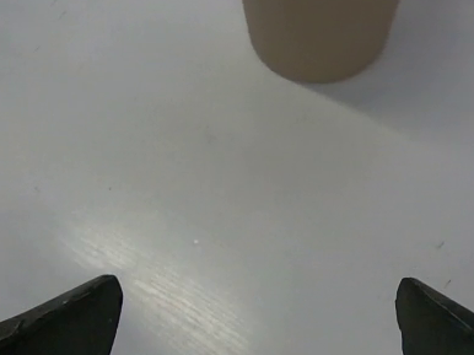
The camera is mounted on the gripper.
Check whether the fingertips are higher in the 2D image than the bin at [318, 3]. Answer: No.
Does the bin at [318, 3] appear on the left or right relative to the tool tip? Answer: Right.
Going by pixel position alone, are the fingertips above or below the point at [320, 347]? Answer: Above.
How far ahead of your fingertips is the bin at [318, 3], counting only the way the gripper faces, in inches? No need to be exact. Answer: 13 inches.
